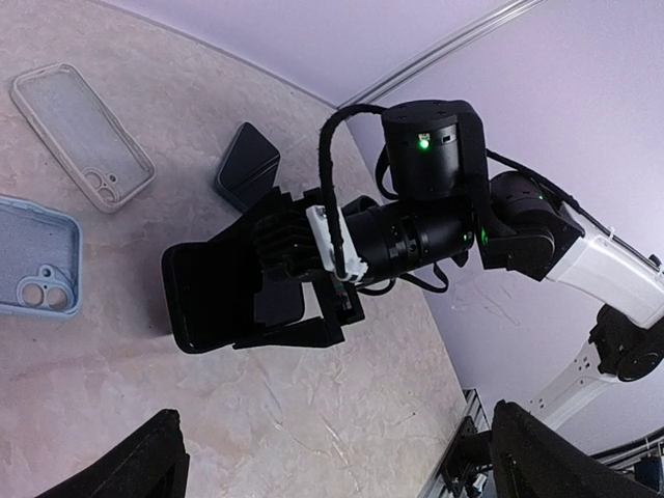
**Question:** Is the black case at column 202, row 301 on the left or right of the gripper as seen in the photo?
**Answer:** That's left.

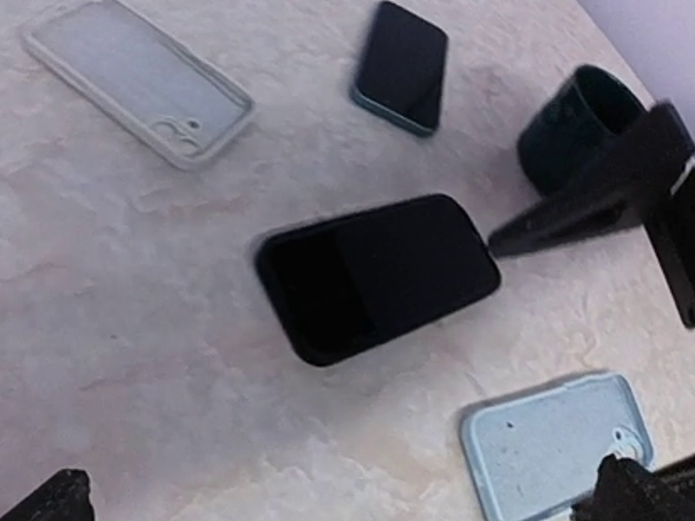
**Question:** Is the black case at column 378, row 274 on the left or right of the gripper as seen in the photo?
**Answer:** That's right.

